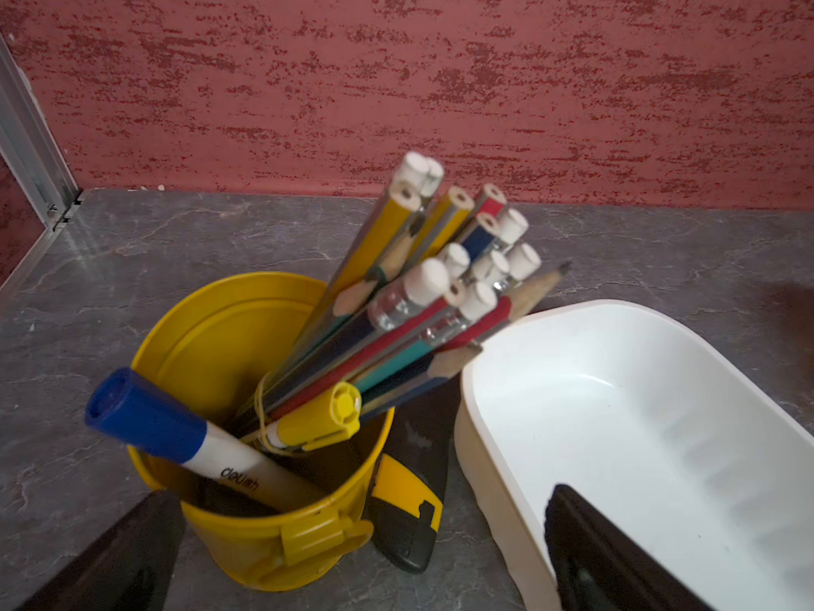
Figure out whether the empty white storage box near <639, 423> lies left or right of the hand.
Right
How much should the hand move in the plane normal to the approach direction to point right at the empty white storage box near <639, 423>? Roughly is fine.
Right by 19 centimetres, down by 10 centimetres
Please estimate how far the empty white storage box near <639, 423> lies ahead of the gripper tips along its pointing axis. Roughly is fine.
13 centimetres
